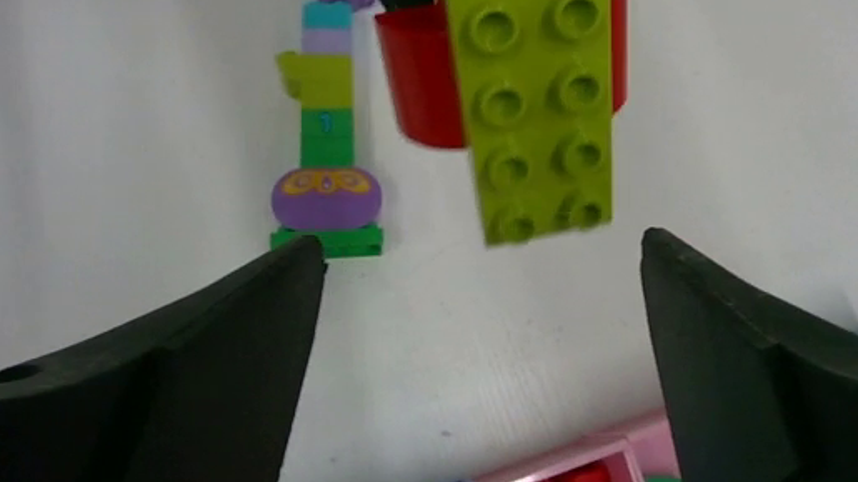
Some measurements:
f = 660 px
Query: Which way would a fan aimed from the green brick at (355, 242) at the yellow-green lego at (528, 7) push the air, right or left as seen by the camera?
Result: right
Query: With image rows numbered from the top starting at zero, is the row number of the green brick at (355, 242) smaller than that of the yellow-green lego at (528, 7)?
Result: no
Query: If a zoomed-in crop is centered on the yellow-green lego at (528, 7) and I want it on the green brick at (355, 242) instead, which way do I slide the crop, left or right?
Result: left
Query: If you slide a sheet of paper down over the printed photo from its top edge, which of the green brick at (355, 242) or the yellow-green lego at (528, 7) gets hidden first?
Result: the yellow-green lego
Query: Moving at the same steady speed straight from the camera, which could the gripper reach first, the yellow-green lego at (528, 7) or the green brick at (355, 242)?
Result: the yellow-green lego
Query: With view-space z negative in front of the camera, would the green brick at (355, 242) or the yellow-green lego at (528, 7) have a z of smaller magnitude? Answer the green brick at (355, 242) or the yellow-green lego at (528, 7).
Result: the yellow-green lego
